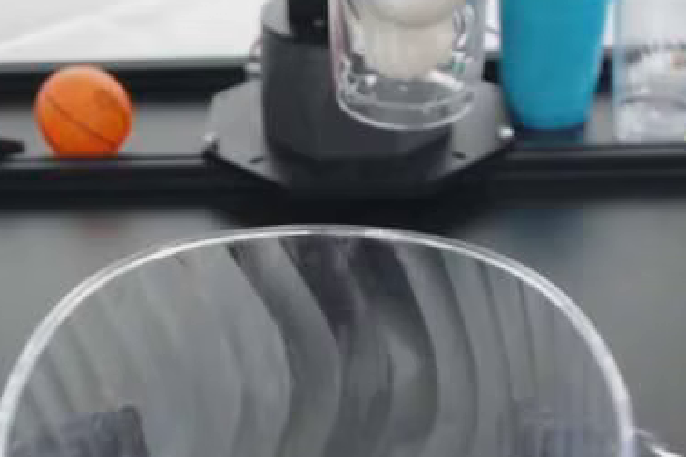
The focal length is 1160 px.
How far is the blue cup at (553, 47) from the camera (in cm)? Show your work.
True size: about 6.5 cm
Edge pixels: (501, 49), (600, 47)
Size in pixels = sqrt((600 - 501)^2 + (49 - 47)^2) = 99 px
Depth = focal length * true size / size in pixels = 1160 * 6.5 / 99 = 76.2 cm
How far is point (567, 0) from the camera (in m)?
0.733
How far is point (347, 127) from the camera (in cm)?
69.1
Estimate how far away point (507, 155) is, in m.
0.724
